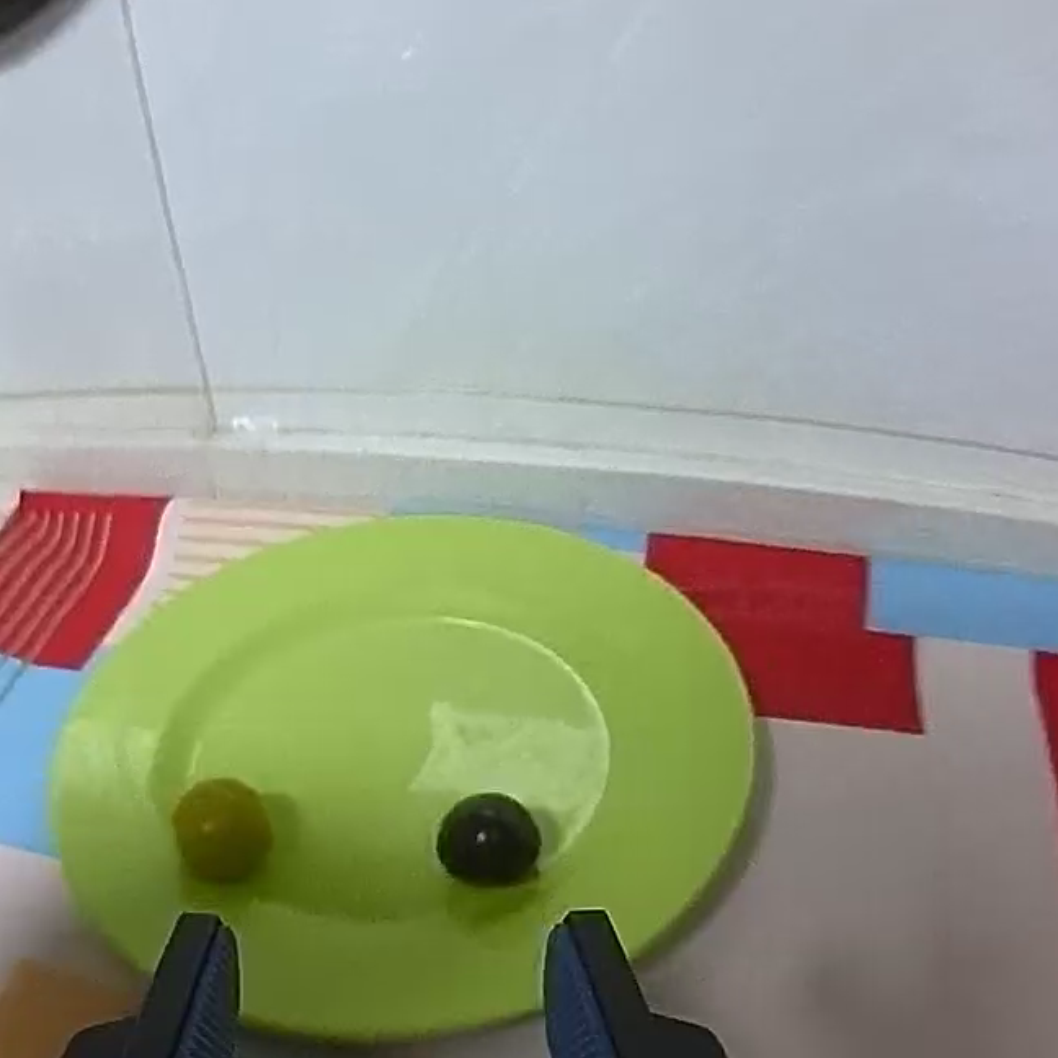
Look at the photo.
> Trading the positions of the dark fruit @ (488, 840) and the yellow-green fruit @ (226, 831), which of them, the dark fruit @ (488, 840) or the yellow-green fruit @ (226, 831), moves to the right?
the yellow-green fruit
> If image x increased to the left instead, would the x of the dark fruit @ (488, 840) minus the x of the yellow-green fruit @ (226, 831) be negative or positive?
negative
